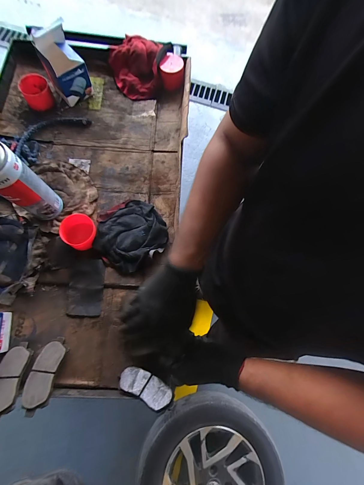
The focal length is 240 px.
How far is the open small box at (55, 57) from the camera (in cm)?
56.5
